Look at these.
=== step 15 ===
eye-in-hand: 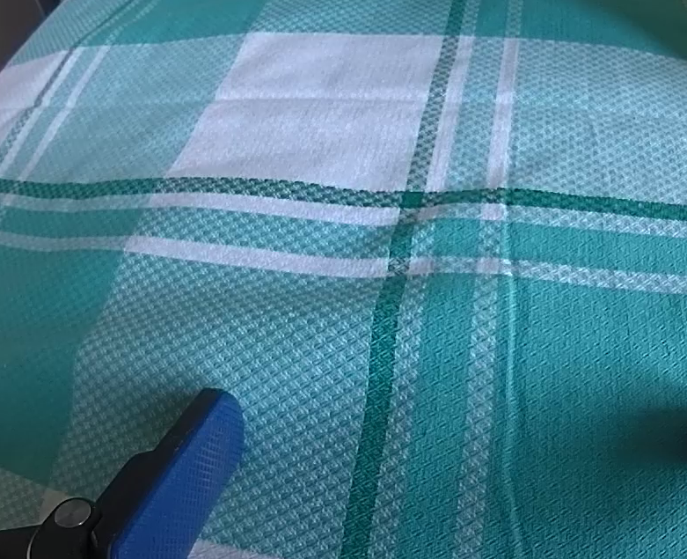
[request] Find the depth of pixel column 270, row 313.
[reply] roughly 13.4 centimeters
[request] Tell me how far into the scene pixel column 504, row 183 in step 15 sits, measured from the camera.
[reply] roughly 14.2 centimeters
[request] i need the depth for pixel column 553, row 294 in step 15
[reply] roughly 12.2 centimeters
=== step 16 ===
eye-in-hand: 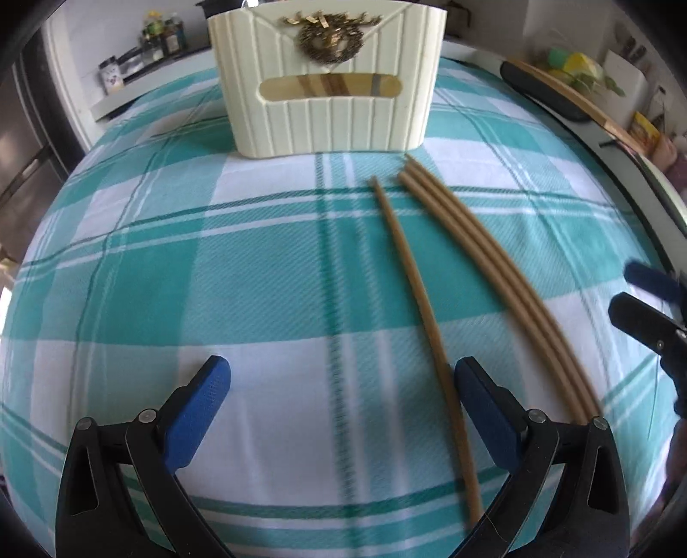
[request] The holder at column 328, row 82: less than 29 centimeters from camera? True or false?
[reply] true
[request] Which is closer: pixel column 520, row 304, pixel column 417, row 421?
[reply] pixel column 417, row 421
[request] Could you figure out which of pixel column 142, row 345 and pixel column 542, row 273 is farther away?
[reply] pixel column 542, row 273
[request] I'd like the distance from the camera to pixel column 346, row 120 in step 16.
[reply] roughly 16.7 centimeters
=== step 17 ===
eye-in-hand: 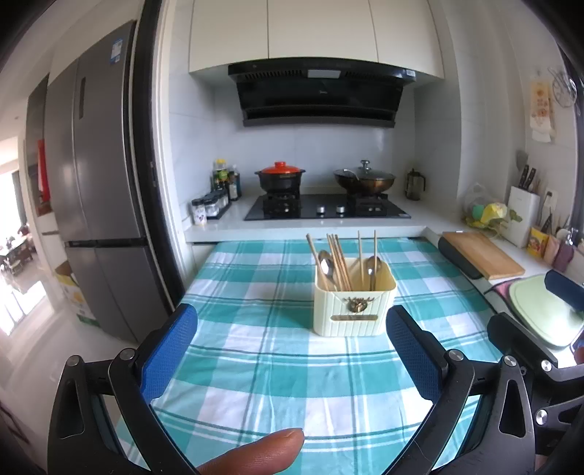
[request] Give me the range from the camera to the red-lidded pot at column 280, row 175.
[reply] roughly 102.6 centimeters
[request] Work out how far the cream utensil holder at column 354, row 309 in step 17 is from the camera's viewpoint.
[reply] roughly 40.8 centimeters
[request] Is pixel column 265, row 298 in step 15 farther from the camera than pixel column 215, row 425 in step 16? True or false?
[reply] true
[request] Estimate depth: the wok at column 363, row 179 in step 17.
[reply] roughly 95.4 centimeters
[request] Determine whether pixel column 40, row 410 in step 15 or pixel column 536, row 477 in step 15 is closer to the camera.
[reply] pixel column 536, row 477 in step 15
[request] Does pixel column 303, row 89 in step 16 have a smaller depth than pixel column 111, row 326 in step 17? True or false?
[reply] true
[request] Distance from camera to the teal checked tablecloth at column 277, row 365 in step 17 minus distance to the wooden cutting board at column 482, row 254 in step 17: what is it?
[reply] roughly -16.6 centimeters
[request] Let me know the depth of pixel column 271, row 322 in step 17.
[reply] roughly 50.2 centimeters
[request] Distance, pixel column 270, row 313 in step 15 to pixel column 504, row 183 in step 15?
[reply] roughly 7.1 centimeters
